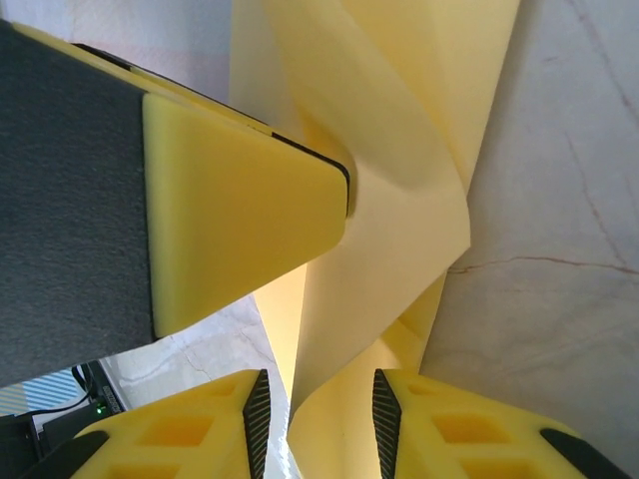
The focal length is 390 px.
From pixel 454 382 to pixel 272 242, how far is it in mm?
55

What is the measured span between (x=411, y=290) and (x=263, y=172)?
4.7cm

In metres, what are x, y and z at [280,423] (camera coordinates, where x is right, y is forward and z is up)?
(-0.014, 0.155, -0.072)

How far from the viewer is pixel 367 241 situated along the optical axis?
9.5 cm

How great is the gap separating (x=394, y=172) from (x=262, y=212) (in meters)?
0.036

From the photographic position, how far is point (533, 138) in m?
0.066

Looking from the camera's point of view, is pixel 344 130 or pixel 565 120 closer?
pixel 565 120

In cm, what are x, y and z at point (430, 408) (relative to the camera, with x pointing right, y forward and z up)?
(2.1, 6.9, -3.0)

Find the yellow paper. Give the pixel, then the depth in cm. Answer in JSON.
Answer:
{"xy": [399, 230], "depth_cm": 8.9}

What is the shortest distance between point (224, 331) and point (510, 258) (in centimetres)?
13.5

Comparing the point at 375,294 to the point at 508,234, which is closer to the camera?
the point at 508,234

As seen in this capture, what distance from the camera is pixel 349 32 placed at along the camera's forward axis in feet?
0.291

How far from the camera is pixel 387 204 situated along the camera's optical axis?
0.089m

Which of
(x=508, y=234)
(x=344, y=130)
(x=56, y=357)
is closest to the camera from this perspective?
(x=56, y=357)

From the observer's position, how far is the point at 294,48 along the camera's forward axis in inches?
4.09

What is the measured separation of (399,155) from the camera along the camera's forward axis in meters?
0.084

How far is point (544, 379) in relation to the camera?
0.240 feet

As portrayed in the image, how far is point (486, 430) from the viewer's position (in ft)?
0.216
